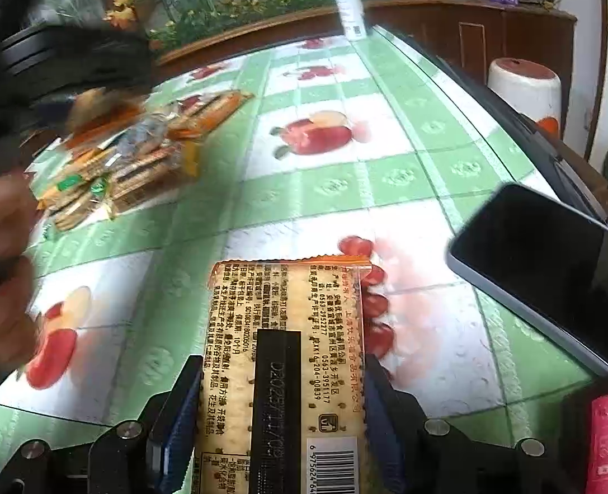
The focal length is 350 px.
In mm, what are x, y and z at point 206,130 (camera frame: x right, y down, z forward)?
(-109, -135, 369)

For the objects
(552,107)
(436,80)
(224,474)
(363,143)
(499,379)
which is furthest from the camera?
(552,107)

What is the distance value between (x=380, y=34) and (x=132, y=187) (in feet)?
1.664

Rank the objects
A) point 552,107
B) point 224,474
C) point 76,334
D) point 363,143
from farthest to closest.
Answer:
point 552,107
point 363,143
point 76,334
point 224,474

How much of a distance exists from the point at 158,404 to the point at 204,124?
348mm

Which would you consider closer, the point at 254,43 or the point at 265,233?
the point at 265,233

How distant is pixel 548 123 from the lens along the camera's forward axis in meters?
0.861

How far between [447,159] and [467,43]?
1198 mm

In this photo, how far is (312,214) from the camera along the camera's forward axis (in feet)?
0.777

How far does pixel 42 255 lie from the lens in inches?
11.62

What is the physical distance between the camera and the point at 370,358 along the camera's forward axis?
0.113 m

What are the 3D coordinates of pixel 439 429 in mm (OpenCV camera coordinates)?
(35, 46, 74)

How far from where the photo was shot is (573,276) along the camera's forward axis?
0.135 meters

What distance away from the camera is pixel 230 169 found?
308 millimetres

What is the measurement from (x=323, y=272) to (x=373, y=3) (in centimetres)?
130.5

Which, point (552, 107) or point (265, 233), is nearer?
point (265, 233)

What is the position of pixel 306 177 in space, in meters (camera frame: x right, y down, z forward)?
(0.003, -0.055, 0.271)

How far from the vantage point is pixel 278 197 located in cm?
26.0

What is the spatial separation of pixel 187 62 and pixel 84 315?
1.247m

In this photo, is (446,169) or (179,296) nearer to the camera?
(179,296)

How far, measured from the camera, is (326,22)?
108.0 cm

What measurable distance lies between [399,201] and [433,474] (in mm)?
188

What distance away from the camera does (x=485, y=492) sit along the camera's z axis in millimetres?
59
